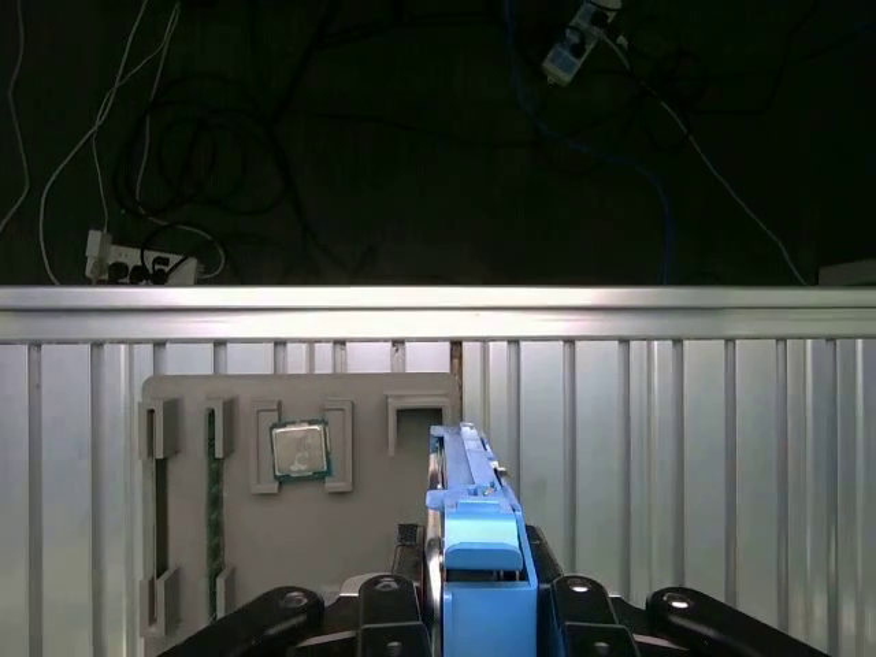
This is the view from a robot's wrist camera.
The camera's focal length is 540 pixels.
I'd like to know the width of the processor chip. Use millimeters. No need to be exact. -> 37 mm.
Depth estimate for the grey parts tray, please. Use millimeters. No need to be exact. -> 355 mm.
